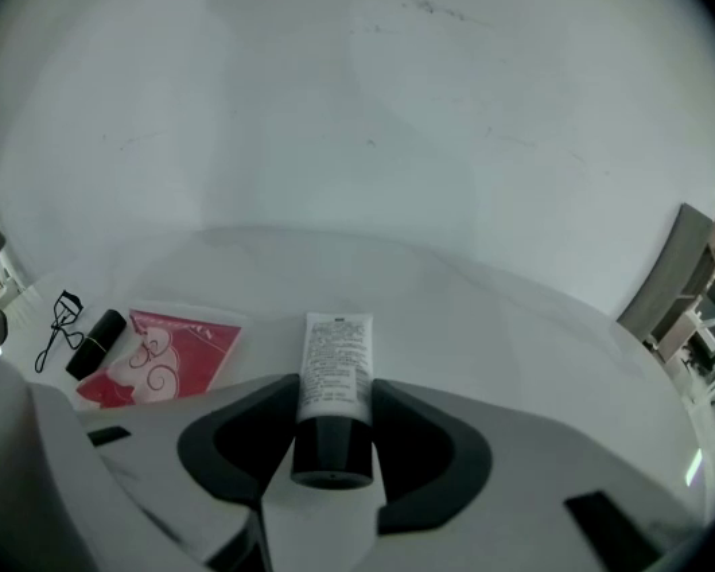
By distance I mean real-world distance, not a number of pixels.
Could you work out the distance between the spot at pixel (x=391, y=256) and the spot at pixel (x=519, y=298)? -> It's about 16.3 centimetres.
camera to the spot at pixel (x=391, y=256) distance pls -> It's about 25.1 centimetres away.
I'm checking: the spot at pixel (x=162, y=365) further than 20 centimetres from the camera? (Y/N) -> N.
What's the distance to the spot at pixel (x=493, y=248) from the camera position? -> 28.1 centimetres from the camera.
